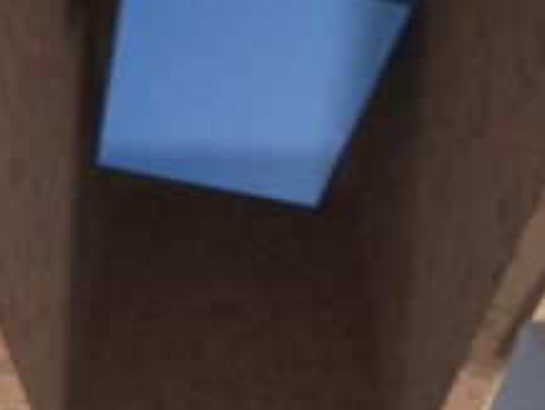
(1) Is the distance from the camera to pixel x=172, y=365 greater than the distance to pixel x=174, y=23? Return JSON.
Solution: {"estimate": true}
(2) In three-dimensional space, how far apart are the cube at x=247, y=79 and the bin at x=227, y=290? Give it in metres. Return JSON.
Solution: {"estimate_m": 0.062}
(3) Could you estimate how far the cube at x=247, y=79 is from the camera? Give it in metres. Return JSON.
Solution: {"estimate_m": 0.120}
